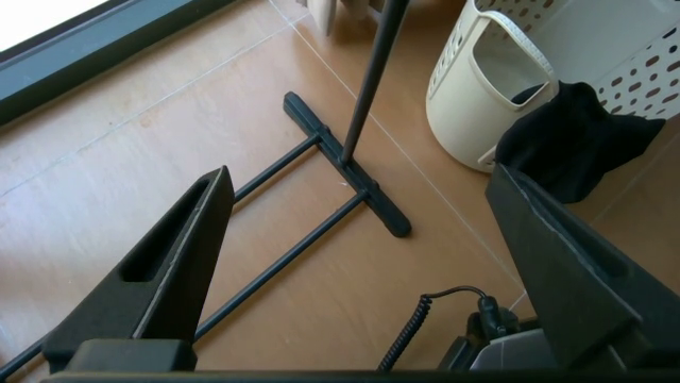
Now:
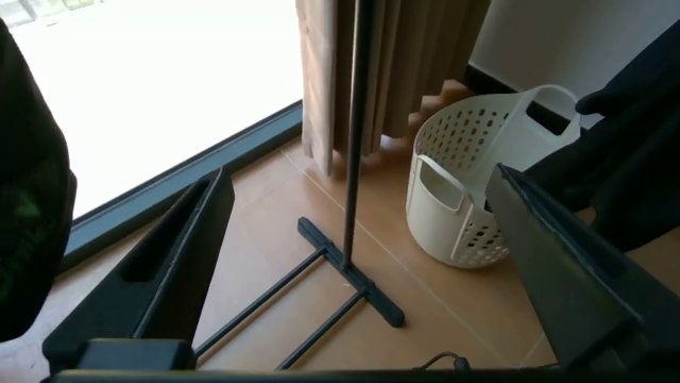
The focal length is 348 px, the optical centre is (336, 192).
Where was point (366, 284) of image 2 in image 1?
[367, 186]
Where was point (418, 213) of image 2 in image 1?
[450, 99]
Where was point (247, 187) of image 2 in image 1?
[215, 43]
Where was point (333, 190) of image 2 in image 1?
[331, 58]
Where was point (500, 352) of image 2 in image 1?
[515, 273]
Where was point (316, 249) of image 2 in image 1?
[307, 136]
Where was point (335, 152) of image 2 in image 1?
[339, 1]
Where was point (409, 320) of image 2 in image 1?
[416, 231]
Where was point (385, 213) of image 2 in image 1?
[398, 94]
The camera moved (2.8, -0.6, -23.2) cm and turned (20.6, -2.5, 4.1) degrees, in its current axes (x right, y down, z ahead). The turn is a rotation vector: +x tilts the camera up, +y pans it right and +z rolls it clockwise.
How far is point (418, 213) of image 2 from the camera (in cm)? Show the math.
In image 1: (450, 99)
Lens distortion: small
Without the rotation = (450, 99) rotated by (-20.6, 2.5, -4.1) degrees = (461, 218)
Parallax in x = 461 − 418 = 43 px
Pixels from centre = 461 − 336 = 125 px
Depth = (focal length × move right − pixels from centre × move ahead) / parallax = (348 × 2.8 − 125 × (-23.2)) / 43 = (974.4 − (-2900)) / 43 = 3874.4 / 43 = 90.1 cm
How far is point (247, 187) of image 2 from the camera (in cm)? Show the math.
In image 1: (215, 43)
Lens distortion: small
Without the rotation = (215, 43) rotated by (-20.6, 2.5, -4.1) degrees = (235, 185)
Parallax in x = 235 − 247 = -12 px
Pixels from centre = 235 − 336 = -101 px
Depth = (focal length × move right − pixels from centre × move ahead) / parallax = (348 × 2.8 − (-101) × (-23.2)) / (-12) = (974.4 − 2343.2) / (-12) = -1368.8 / (-12) = 114.1 cm
